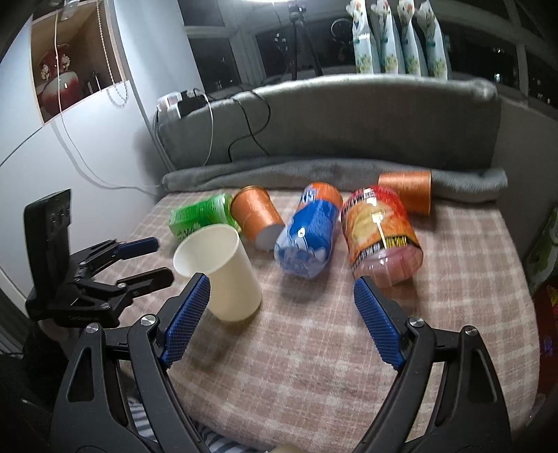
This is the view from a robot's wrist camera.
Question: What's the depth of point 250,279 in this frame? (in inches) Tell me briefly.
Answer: Somewhere near 8.7 inches.

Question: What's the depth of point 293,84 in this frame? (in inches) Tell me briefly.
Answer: Somewhere near 13.7 inches.

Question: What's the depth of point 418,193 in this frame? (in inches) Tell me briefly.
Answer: Somewhere near 10.0 inches.

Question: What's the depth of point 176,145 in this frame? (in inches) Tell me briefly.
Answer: Somewhere near 21.3 inches.

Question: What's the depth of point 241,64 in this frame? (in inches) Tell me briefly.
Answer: Somewhere near 37.0 inches.

